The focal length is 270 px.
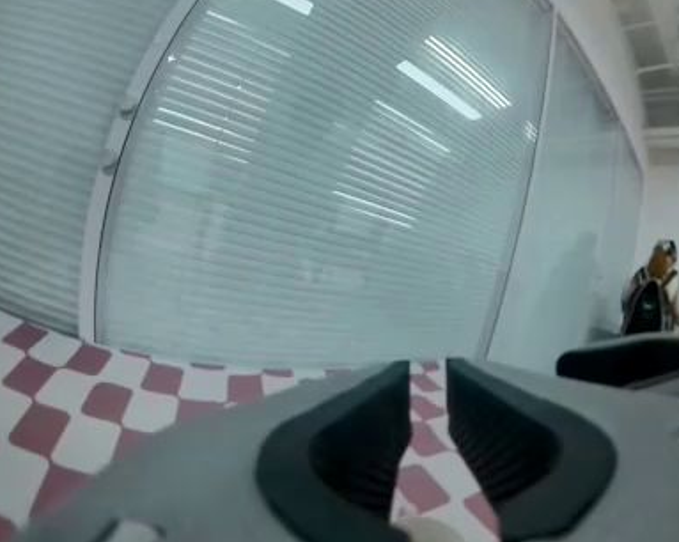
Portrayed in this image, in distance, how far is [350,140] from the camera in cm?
56.9

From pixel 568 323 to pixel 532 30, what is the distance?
1.534m

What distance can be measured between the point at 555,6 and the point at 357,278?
5.202ft

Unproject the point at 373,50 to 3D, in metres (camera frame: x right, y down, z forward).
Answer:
(0.051, -0.536, 0.523)

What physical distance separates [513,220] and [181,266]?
3.207 feet

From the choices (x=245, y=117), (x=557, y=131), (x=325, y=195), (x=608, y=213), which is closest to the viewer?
(x=245, y=117)

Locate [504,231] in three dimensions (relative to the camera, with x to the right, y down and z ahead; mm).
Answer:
(566, -130, 799)

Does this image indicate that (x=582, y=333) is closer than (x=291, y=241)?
No

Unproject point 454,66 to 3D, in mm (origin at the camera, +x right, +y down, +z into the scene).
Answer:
(308, -606, 594)

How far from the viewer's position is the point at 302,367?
0.651 meters

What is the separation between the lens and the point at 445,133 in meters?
0.640

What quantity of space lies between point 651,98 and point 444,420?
347.5cm

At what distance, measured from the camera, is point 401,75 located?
1.840ft

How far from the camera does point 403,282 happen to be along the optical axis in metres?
0.700

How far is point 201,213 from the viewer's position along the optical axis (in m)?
0.510

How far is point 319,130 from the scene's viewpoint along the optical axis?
542 millimetres

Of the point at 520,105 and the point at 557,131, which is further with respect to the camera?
the point at 557,131

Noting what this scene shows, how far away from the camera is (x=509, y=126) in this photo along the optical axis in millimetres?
707

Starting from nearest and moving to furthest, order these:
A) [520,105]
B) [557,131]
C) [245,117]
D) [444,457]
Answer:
1. [444,457]
2. [245,117]
3. [520,105]
4. [557,131]

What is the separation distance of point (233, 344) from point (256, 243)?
221 millimetres

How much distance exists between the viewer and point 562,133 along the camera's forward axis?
0.815 meters

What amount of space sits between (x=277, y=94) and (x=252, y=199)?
22.2 centimetres
